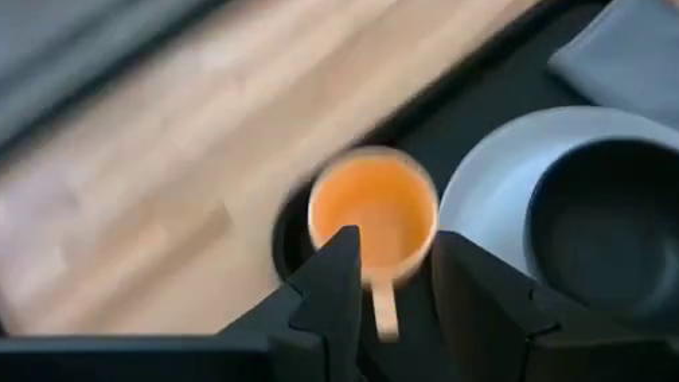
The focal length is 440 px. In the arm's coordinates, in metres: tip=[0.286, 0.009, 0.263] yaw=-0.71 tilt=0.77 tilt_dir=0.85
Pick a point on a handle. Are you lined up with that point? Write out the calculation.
Handle: pixel (382, 288)
Going straight down, the gripper lands at: (371, 317)
Offset right in the image ~ 0.008 m
Offset up in the image ~ 0.018 m
Image right, in the arm's axes = (cos(yaw), sin(yaw)) = (cos(-0.71), sin(-0.71)) = (0.758, -0.652)
Image up, in the arm's axes = (-sin(yaw), cos(yaw)) = (0.652, 0.758)
Move = offset right * image right + offset up * image up = 0.008 * (0.758, -0.652) + 0.018 * (0.652, 0.758) = (0.018, 0.008) m
Goal = tip + move = (0.286, 0.009) + (0.018, 0.008) = (0.304, 0.017) m
Distance to move = sqrt(0.018**2 + 0.008**2) = 0.01970 m
Lined up (within 0.02 m)? 0.01970 < 0.02, so yes
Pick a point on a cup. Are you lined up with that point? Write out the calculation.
Cup: pixel (373, 190)
Going straight down, the gripper lands at: (371, 317)
Offset right in the image ~ 0.004 m
Offset up in the image ~ 0.096 m
Image right, in the arm's axes = (cos(yaw), sin(yaw)) = (cos(-0.71), sin(-0.71)) = (0.758, -0.652)
Image up, in the arm's axes = (-sin(yaw), cos(yaw)) = (0.652, 0.758)
Move = offset right * image right + offset up * image up = 0.004 * (0.758, -0.652) + 0.096 * (0.652, 0.758) = (0.066, 0.070) m
Goal = tip + move = (0.286, 0.009) + (0.066, 0.070) = (0.352, 0.079) m
Distance to move = sqrt(0.066**2 + 0.070**2) = 0.096 m
Lined up (within 0.02 m)? 0.096 >= 0.02, so no
